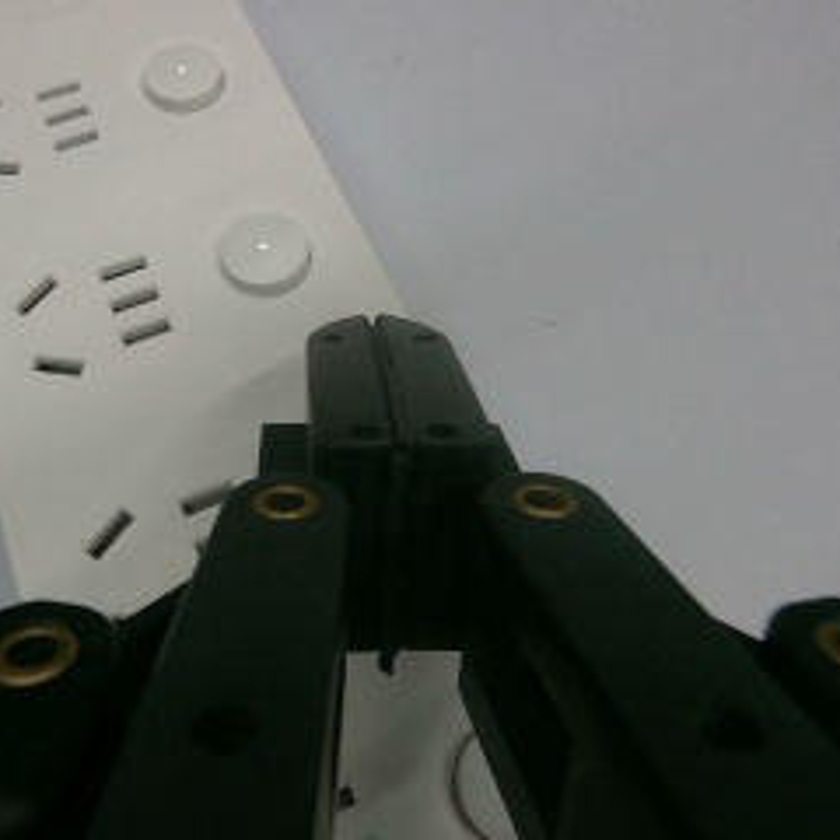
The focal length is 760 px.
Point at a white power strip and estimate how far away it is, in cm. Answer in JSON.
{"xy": [152, 246], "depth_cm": 12.3}
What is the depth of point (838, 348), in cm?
15.0
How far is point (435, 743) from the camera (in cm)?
8.2
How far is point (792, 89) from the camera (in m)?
0.179
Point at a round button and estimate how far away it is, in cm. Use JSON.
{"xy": [180, 71], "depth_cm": 13.6}
